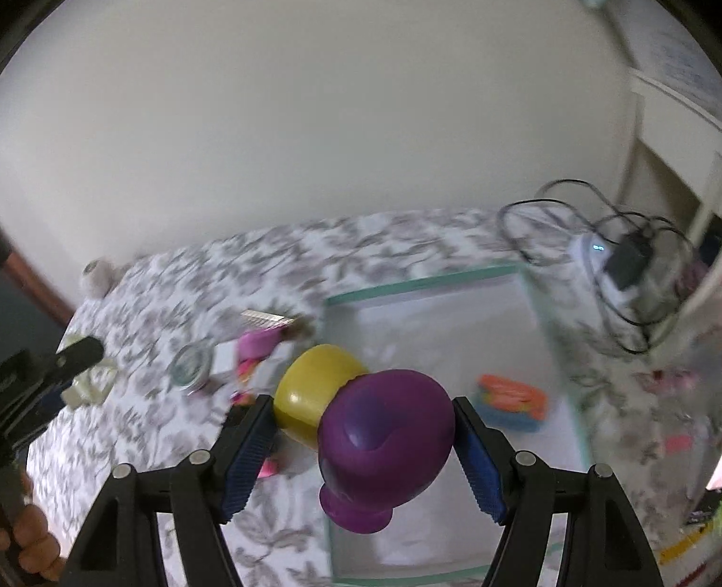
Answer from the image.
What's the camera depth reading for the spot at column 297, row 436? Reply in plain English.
The depth of the spot at column 297, row 436 is 0.100 m.
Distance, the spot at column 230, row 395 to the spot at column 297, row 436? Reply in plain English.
A string stretched from the spot at column 230, row 395 to the spot at column 297, row 436 would measure 0.253 m.
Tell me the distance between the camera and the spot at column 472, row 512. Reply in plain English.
The camera sees the spot at column 472, row 512 at a depth of 0.183 m.
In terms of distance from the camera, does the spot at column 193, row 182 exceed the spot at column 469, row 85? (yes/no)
yes
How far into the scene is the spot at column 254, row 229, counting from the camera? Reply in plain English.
From the look of it, the spot at column 254, row 229 is 0.549 m from the camera.
